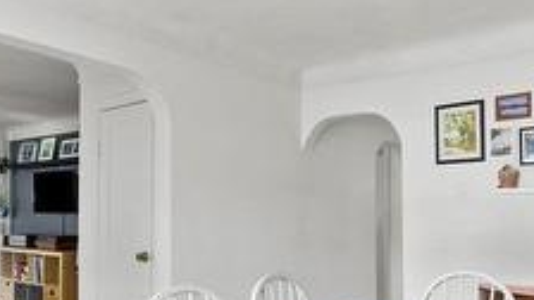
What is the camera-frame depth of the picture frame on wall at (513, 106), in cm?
320.7
